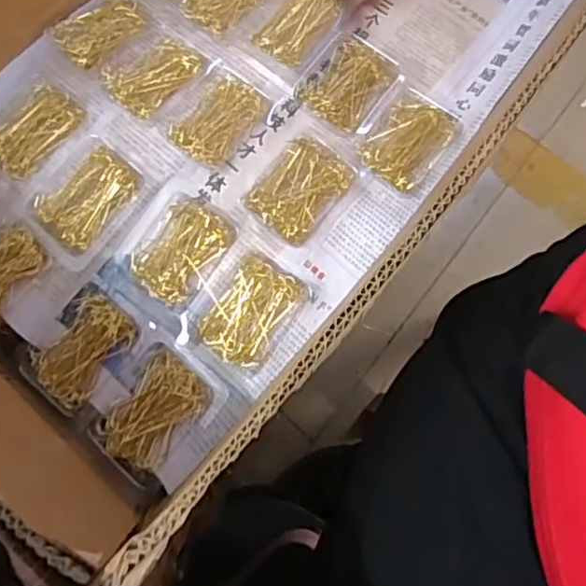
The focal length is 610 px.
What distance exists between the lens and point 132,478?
0.446 metres

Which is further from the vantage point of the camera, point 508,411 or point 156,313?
point 156,313

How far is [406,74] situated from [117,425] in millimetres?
343

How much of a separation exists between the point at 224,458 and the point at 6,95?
13.81 inches

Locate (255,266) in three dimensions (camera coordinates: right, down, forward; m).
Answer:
(-0.028, -0.024, 0.452)

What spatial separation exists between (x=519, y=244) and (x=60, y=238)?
2.597ft

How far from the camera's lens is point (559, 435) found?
32.1cm

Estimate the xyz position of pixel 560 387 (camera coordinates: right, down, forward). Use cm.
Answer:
(12.4, 3.9, 30.4)

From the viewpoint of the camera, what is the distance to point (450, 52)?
480mm

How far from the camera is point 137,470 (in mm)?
450

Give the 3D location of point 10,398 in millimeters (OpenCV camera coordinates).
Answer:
(-184, 63, 417)

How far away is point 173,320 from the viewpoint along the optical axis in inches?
17.66

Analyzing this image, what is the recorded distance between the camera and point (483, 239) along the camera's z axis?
1.022 m

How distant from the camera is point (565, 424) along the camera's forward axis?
1.049 feet

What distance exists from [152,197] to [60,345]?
0.408 ft

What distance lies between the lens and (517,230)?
102.5cm

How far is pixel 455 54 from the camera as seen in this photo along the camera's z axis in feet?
1.568

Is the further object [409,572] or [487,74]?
[487,74]

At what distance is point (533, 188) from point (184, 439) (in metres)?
0.814

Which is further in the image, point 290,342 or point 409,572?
point 290,342

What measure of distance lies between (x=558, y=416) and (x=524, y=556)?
0.088m
